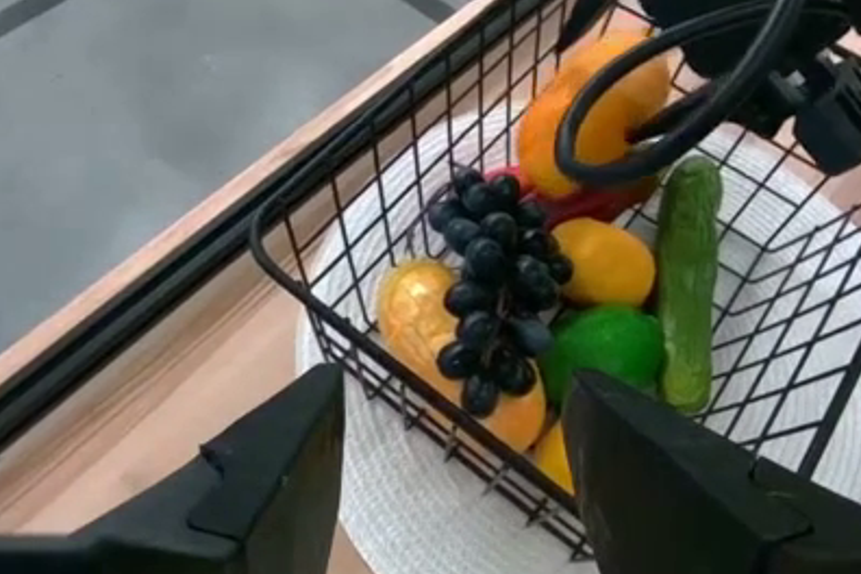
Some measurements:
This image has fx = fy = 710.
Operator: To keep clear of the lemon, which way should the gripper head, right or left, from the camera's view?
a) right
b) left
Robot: b) left
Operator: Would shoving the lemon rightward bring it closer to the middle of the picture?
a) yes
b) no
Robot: b) no
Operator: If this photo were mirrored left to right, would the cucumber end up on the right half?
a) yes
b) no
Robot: b) no
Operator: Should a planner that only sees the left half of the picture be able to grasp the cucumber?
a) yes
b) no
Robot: b) no
